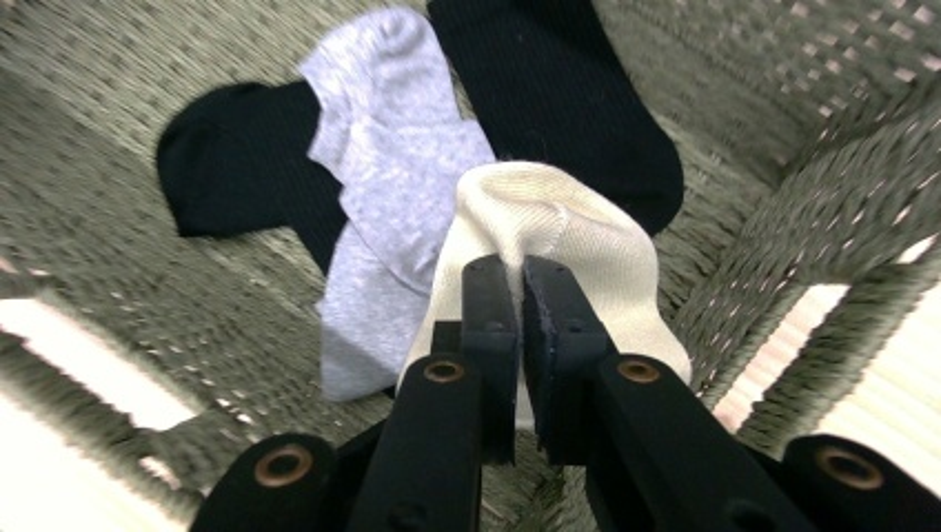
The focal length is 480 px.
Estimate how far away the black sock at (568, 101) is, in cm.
23.2
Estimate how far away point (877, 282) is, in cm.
13.0
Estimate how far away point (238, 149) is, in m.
0.236
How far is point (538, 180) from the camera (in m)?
0.154
